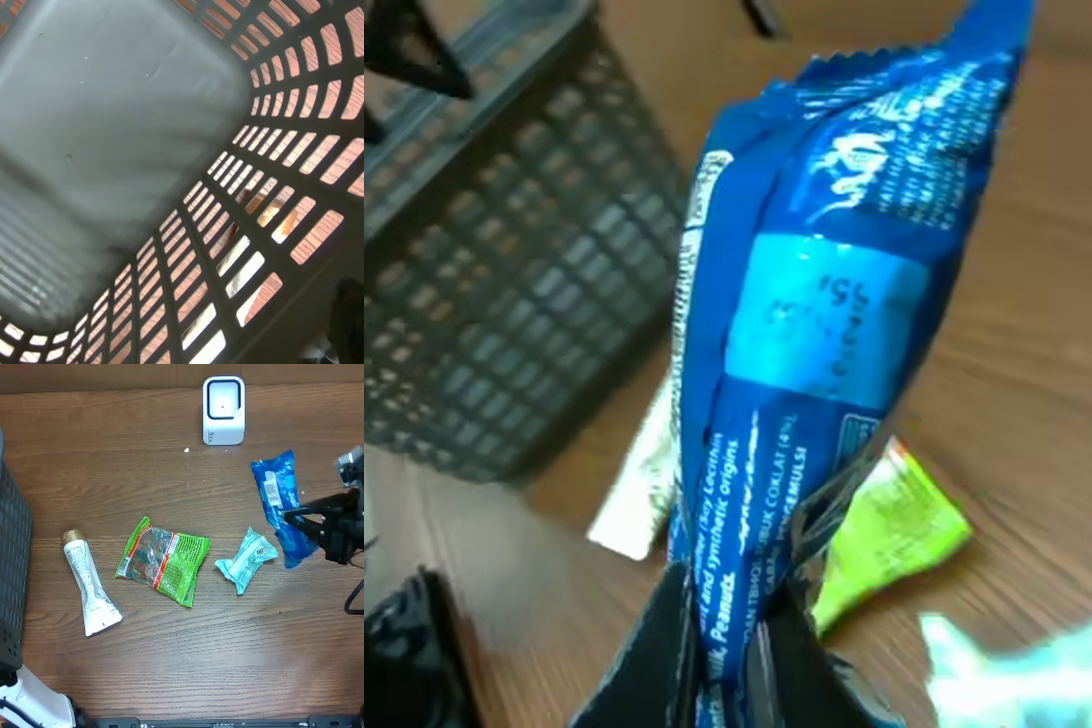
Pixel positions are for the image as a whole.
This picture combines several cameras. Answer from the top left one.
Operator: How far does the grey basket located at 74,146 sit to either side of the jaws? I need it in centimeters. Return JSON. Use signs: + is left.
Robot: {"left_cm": 7.6}
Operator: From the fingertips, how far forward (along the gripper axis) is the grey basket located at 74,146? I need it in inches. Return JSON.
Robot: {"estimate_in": 10.1}
